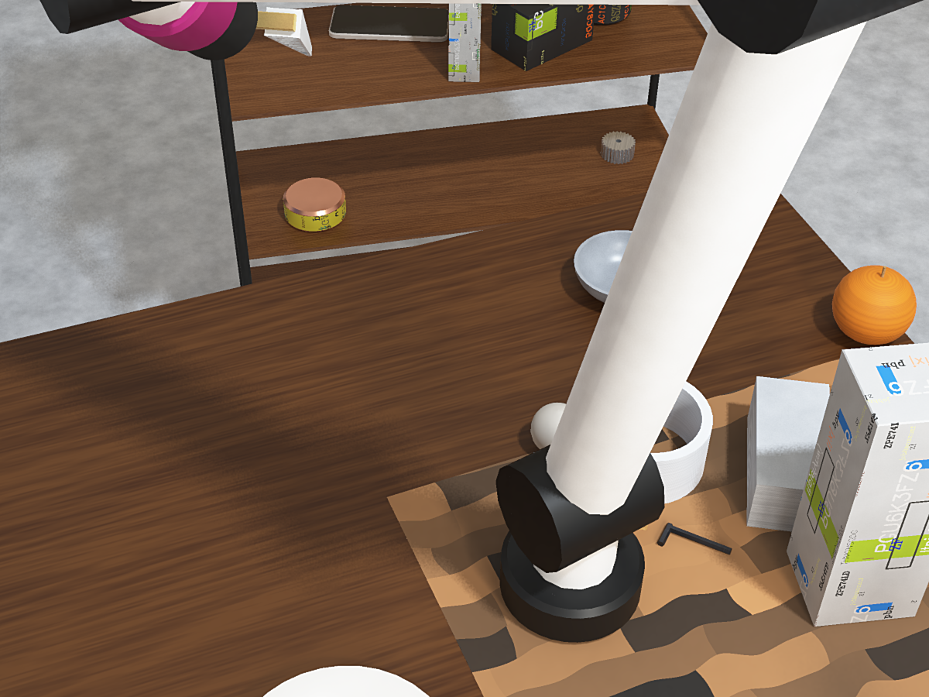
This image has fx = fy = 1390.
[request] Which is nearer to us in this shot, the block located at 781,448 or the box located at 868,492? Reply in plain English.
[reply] The box sits closer.
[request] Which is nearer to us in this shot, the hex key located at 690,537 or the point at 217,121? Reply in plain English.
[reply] The hex key located at 690,537 sits closer.
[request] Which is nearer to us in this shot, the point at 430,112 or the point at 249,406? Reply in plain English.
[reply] The point at 249,406 sits closer.
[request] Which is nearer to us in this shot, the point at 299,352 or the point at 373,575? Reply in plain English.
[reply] The point at 373,575 sits closer.
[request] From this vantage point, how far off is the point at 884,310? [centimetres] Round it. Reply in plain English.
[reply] That's 110 cm.
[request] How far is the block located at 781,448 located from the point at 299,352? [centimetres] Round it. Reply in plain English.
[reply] roughly 39 cm
